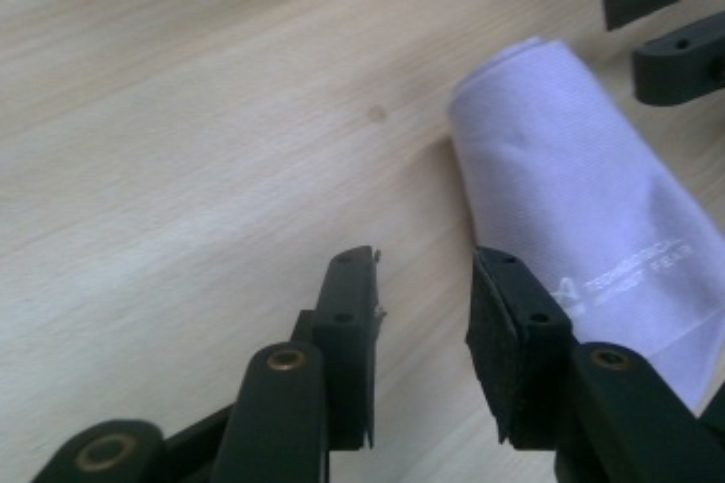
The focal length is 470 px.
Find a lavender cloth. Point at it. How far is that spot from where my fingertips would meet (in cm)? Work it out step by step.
Where the fingertips would meet: pixel (418, 287), depth: about 11.4 cm
Lavender cloth: pixel (580, 206), depth: about 12.2 cm
Forward = object depth - fingertip depth = 12.2 - 11.4 = 0.8 cm
Right of the fingertips: about 4.4 cm
Down from the fingertips: about -2.1 cm
Distance = sqrt(forward^2 + right^2 + down^2) = sqrt(0.8^2 + 4.4^2 + (-2.1)^2) = 4.9 cm
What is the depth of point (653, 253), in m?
0.12
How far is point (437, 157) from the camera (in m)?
0.15
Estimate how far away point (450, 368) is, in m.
0.14
